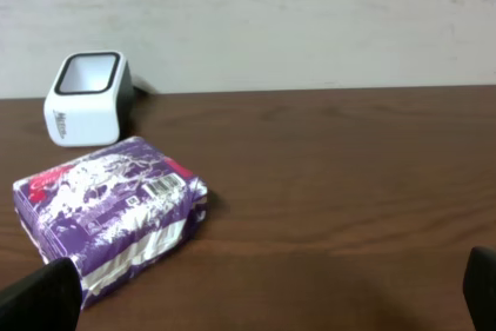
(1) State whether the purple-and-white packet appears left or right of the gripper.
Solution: left
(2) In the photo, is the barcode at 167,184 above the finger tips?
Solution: yes
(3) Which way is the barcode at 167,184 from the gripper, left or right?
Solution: left
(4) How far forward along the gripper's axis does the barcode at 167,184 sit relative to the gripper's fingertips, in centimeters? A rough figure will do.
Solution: 20
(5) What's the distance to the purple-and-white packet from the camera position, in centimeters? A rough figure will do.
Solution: 28
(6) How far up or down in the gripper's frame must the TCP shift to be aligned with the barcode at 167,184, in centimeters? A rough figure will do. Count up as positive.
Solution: -8
